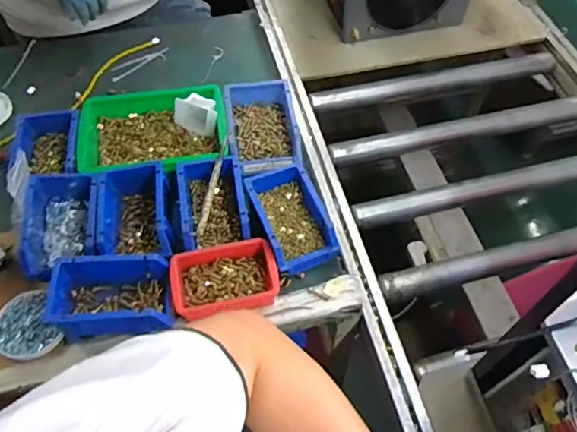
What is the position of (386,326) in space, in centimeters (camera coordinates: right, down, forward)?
(15.0, 16.8, 74.8)

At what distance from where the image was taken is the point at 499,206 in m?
1.573

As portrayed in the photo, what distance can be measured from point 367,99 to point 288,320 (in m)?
0.558

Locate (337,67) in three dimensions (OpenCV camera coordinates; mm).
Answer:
(112, -338, 1103)

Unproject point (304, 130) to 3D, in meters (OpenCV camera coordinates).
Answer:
(0.032, -0.171, 0.982)

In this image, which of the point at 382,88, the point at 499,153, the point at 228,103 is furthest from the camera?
the point at 499,153

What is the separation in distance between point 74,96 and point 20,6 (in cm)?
36.0

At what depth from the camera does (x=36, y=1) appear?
3.806 feet

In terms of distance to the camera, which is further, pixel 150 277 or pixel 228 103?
pixel 228 103

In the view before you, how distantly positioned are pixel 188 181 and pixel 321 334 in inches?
15.30

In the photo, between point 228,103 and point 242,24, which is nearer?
point 228,103

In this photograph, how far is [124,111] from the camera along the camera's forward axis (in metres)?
0.924

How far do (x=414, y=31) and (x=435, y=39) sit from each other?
53 millimetres

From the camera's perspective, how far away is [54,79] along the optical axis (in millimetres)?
1028

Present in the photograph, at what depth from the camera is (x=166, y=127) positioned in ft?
3.015

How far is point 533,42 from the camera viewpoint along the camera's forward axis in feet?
3.760

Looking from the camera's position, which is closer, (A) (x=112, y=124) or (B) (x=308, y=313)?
(B) (x=308, y=313)

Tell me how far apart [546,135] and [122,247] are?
1.562 m

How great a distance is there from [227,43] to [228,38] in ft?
0.067

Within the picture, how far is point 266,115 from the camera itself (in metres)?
0.917

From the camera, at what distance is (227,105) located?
0.876m

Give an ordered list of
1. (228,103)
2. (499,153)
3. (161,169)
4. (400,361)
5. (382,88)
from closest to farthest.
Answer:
(400,361), (161,169), (228,103), (382,88), (499,153)

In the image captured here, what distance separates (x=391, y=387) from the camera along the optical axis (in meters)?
0.704
